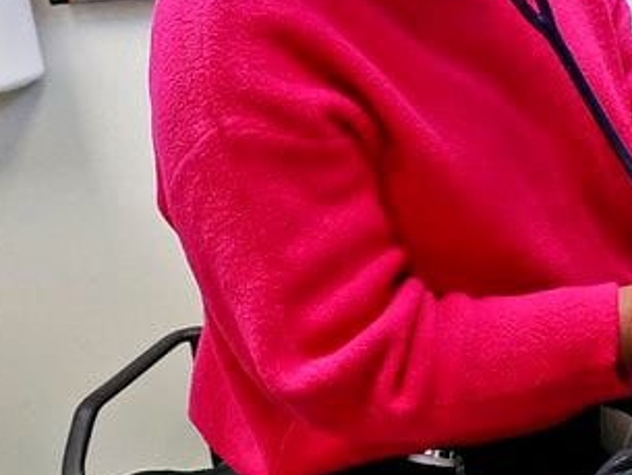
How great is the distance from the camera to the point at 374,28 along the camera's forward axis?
3.11 feet

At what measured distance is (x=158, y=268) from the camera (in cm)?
227

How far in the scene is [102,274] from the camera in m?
2.33

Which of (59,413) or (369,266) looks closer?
(369,266)

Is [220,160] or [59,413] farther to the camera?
[59,413]

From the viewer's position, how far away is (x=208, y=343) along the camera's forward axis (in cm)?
114

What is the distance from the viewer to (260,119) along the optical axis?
2.92 ft

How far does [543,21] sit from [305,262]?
0.34 m

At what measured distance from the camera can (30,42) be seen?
2197mm

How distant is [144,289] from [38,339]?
0.98 ft

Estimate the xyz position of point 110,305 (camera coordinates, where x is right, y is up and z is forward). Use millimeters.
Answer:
(-403, -133, 2342)

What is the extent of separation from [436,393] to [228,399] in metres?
0.29

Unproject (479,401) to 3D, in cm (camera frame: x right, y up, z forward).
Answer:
(13, -13, 90)

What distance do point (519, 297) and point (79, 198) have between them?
4.96 ft

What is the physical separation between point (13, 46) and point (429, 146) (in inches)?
55.2

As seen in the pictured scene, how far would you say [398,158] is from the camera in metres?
0.96

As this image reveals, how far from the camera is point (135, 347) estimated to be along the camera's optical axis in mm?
2345

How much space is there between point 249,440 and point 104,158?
1252 mm

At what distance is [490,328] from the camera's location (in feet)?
2.98

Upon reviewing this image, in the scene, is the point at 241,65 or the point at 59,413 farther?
the point at 59,413

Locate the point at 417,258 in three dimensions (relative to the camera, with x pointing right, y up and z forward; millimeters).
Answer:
(92, -19, 1006)
